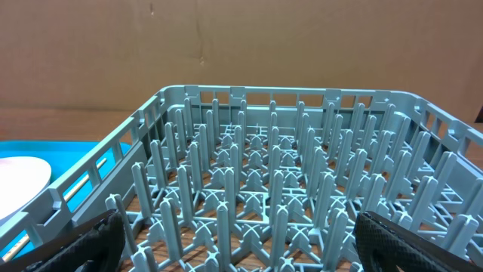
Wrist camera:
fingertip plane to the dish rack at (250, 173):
23.3 cm
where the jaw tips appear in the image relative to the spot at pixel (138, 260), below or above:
above
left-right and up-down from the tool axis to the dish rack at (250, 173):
1.5 cm to the right, then 13.0 cm down
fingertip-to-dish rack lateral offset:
1.5 cm to the right
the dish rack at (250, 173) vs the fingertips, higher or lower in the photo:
higher
